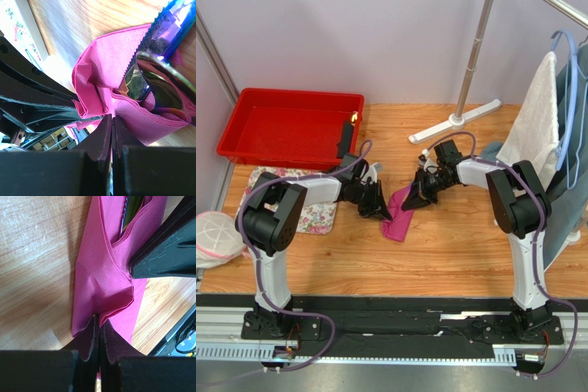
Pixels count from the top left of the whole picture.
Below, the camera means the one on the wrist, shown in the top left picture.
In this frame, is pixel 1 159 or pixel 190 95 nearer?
pixel 1 159

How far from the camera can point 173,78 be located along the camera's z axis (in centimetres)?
7.2

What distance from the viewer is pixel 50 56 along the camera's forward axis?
32.9 cm

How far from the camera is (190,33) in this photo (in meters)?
0.059

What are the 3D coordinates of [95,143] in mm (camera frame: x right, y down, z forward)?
(-1, 22, 84)

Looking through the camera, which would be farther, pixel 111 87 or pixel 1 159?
pixel 111 87

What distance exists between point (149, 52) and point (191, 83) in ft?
0.073

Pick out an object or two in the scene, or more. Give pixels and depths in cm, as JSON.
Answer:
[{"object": "utensils", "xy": [162, 96], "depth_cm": 8.5}]

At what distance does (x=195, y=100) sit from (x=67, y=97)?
0.434ft

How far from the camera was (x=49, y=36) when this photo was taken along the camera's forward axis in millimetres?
247

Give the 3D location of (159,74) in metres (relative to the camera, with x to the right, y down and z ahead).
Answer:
(0.028, -0.011, 0.076)

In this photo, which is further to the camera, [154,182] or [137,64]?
[137,64]

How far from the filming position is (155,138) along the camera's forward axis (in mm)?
109

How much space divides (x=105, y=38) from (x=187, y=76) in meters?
0.058

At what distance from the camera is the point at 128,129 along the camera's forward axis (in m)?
0.124

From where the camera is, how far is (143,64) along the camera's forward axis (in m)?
0.081

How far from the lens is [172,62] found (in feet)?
0.237

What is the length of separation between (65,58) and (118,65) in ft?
0.455
